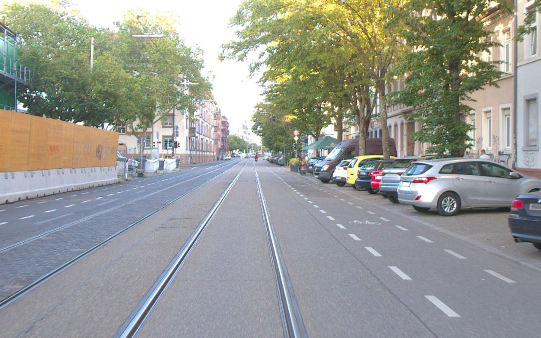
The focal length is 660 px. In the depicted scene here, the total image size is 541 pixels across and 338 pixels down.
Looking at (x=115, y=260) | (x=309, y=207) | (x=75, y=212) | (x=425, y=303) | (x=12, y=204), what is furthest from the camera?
(x=12, y=204)

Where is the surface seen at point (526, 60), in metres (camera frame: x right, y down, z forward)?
(10.20, -4.13, 26.06)

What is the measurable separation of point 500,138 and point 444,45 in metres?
10.6

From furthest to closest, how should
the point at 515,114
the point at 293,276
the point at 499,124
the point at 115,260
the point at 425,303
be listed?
the point at 499,124 > the point at 515,114 > the point at 115,260 > the point at 293,276 > the point at 425,303

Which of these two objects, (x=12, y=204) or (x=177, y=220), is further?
(x=12, y=204)

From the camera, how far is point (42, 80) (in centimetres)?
4309

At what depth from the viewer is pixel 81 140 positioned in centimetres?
3184

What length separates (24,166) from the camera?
24.0 m

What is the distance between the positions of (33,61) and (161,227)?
33.8 meters

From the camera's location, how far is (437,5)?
1994 centimetres

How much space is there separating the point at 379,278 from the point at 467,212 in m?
10.6

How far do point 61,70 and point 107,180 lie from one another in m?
12.3

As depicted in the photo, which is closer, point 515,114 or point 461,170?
point 461,170

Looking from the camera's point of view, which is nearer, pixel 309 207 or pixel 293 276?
pixel 293 276

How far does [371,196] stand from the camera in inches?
1065

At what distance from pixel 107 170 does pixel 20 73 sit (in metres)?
11.0

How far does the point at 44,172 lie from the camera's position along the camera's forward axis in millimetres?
26168

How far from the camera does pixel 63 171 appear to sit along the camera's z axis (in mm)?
28804

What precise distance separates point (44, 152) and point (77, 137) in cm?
475

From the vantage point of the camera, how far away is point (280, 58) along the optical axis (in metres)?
45.9

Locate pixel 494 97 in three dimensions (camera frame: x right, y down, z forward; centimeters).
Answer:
(1014, -309, 2959)

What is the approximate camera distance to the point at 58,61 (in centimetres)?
4823

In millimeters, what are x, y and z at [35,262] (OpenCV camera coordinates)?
(-3462, 1314, 9682)
